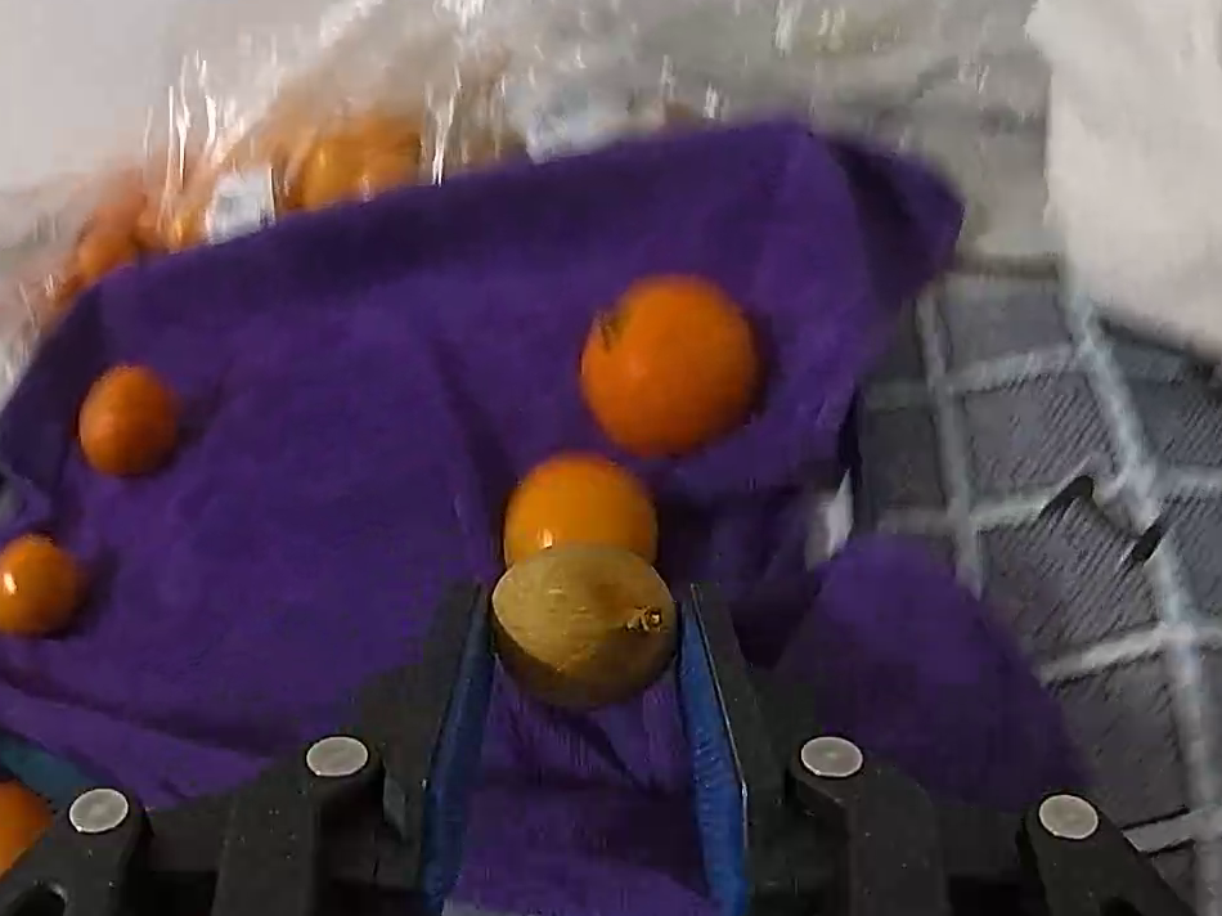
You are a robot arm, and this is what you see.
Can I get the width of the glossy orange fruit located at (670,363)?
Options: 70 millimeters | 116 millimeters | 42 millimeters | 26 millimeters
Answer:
42 millimeters
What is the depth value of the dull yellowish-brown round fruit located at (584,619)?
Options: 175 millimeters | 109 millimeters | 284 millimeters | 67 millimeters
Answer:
109 millimeters
